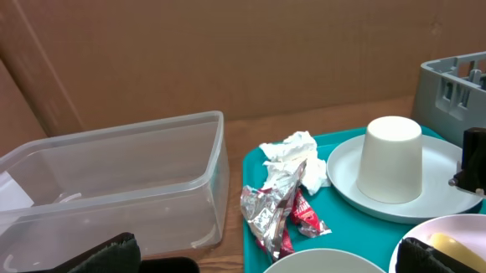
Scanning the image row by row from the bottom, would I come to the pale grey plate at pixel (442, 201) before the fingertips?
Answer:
No.
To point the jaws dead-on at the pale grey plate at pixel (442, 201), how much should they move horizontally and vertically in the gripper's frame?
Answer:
In the gripper's frame, pointing the fingers straight at the pale grey plate at pixel (442, 201) calls for a shift of 202 mm right and 118 mm down.
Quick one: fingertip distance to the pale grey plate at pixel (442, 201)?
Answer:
Right now, the pale grey plate at pixel (442, 201) is 299 mm from the gripper tips.
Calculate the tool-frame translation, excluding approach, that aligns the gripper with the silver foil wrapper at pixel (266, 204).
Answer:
The alignment correction needed for the silver foil wrapper at pixel (266, 204) in gripper coordinates is 2 mm left and 107 mm down.
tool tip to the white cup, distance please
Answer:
The gap from the gripper tips to the white cup is around 251 mm.
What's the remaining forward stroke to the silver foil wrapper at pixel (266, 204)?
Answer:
Measured along the approach axis, the fingertips are short of the silver foil wrapper at pixel (266, 204) by 166 mm.
